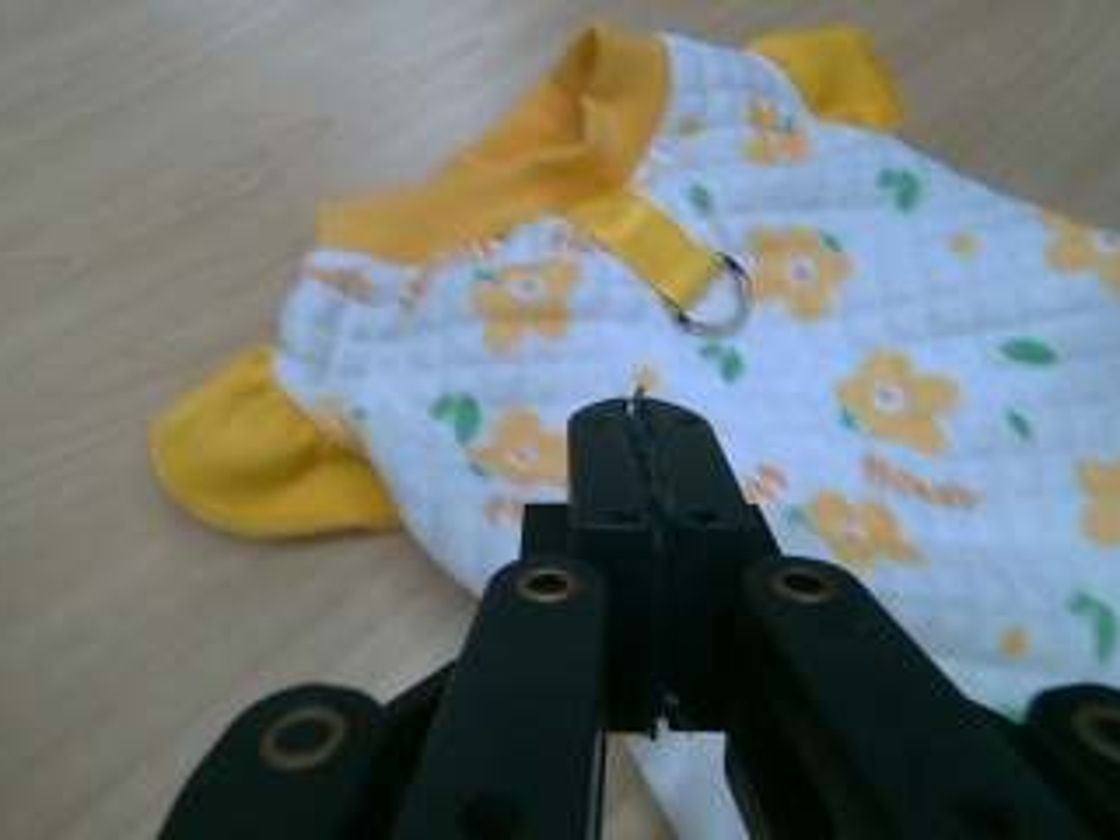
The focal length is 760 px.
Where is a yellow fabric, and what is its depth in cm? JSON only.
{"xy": [250, 467], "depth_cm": 18.5}
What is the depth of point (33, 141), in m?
0.27
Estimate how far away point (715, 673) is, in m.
0.07
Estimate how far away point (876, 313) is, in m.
0.21
